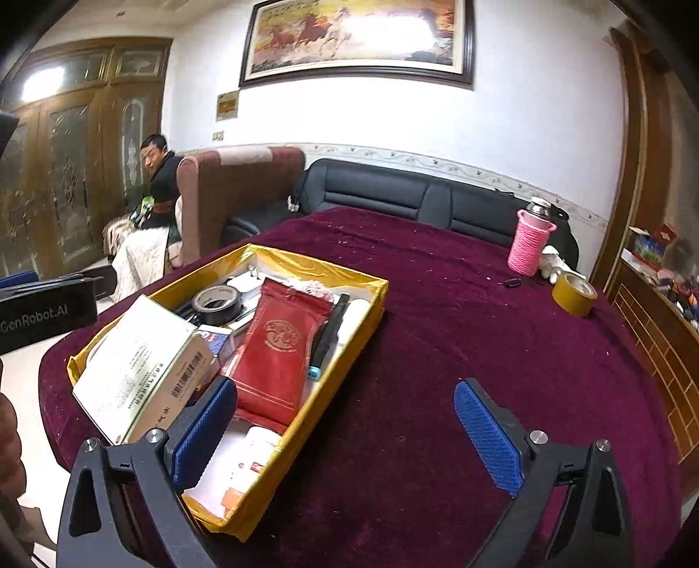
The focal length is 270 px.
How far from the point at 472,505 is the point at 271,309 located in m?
0.251

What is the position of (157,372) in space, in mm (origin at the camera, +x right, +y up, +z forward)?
(-116, -44, 132)

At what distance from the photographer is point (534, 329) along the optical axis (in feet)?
1.144

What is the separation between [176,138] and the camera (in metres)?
2.218

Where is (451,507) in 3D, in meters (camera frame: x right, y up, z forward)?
(0.077, -0.151, 0.141)

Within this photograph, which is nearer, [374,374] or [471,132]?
[374,374]

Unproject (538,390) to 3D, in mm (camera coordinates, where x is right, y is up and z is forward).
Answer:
(226, -104, 241)

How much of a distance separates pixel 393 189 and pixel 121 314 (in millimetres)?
1521

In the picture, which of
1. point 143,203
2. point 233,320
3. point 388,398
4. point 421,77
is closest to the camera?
point 388,398

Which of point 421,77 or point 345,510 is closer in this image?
point 345,510

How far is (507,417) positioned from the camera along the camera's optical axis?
7.1cm

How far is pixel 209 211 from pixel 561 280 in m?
1.509

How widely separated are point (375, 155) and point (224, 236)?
1.130 m

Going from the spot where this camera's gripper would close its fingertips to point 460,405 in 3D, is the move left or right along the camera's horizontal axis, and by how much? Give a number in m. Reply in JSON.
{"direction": "right", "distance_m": 0.045}

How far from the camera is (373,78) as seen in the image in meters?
1.371

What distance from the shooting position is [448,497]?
0.489ft

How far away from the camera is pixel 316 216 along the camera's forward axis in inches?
26.89

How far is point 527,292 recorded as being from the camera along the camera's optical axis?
1.478 feet

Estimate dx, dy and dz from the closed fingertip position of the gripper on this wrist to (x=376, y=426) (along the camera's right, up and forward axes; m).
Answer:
(0.024, -0.067, 0.076)

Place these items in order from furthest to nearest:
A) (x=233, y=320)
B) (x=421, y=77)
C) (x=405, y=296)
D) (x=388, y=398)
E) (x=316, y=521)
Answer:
(x=421, y=77) > (x=405, y=296) > (x=233, y=320) > (x=388, y=398) > (x=316, y=521)

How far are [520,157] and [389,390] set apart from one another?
5.902 ft

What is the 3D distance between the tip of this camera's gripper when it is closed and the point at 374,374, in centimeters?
13.4

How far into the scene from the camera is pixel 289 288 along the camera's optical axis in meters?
0.303

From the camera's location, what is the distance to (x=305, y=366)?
22.5 cm

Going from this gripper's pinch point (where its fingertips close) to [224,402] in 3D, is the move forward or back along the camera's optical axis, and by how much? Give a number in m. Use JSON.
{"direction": "back", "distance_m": 0.041}

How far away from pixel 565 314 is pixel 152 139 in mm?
2014

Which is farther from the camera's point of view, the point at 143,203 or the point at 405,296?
the point at 143,203
